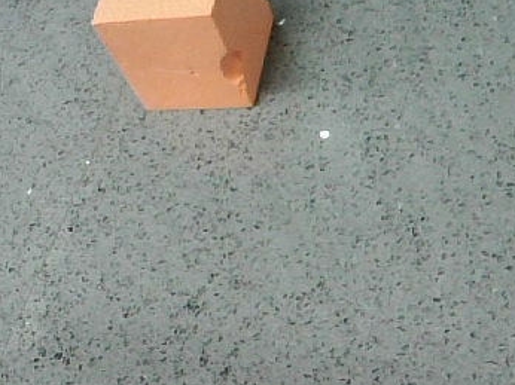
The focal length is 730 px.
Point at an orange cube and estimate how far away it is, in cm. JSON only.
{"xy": [183, 17], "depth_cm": 31.9}
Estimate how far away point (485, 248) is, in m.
0.293
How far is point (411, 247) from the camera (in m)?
0.303
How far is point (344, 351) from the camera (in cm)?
28.9
